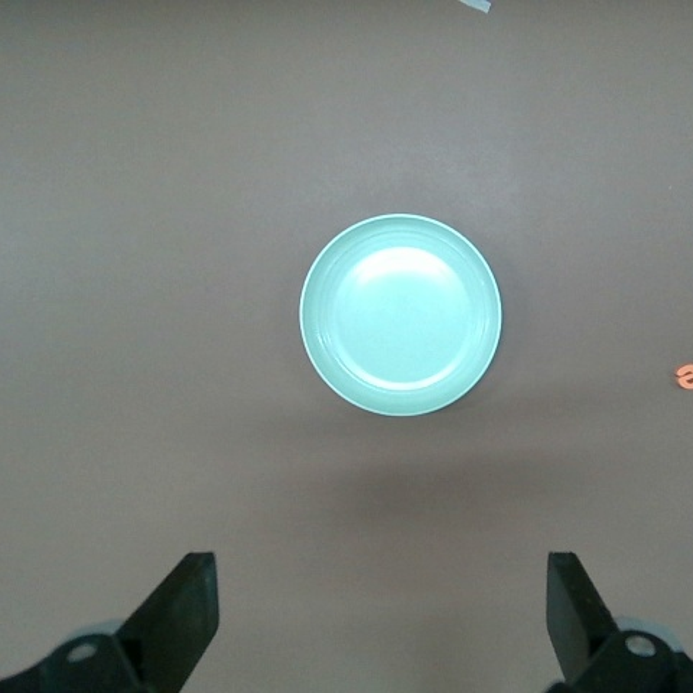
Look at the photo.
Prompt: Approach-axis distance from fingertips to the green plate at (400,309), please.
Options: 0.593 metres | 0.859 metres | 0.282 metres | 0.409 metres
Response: 0.409 metres

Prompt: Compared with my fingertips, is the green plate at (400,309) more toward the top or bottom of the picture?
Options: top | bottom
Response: top

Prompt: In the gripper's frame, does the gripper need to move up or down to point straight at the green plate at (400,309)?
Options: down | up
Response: up

